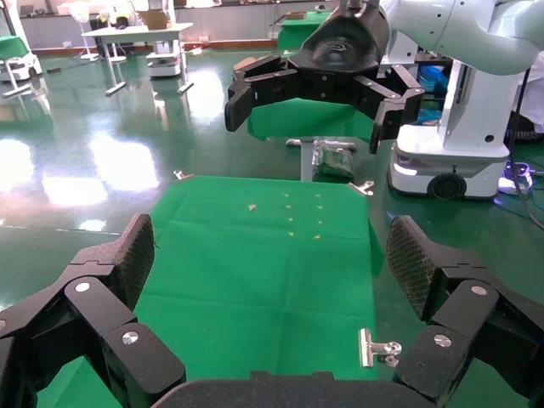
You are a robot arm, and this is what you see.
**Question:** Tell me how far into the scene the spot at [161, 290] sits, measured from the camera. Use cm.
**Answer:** 73.1

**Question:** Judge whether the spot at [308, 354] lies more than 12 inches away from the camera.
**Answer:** yep

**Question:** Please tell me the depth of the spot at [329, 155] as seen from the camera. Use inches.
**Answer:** 93.0

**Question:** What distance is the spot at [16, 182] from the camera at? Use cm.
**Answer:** 219.0

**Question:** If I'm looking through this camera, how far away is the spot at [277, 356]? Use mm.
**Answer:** 620

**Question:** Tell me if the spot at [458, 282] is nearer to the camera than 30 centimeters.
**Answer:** yep

